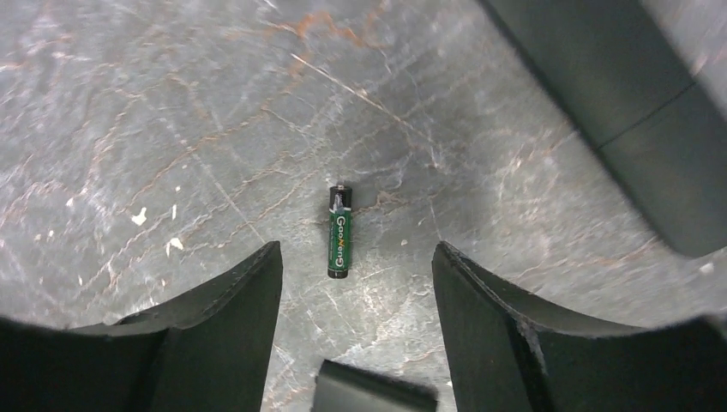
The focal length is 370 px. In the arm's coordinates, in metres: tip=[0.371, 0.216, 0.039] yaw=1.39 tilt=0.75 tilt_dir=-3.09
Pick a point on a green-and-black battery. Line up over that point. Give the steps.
Green-and-black battery: pixel (340, 232)
Spot straight below the gripper: (370, 234)
Gap right in the image ~ -0.013 m
Gap up in the image ~ 0.003 m
Image right, in the arm's axes = (cos(yaw), sin(yaw)) = (cos(1.39), sin(1.39)) = (0.180, 0.984)
Image up, in the arm's axes = (-sin(yaw), cos(yaw)) = (-0.984, 0.180)
Move = gap right * image right + gap up * image up = -0.013 * (0.180, 0.984) + 0.003 * (-0.984, 0.180) = (-0.005, -0.012) m
Target = tip + move = (0.371, 0.216) + (-0.005, -0.012) = (0.366, 0.204) m
Distance to move = sqrt((-0.005)**2 + (-0.012)**2) = 0.013 m
Lined up already (within 0.02 m)? 0.013 < 0.02, so yes
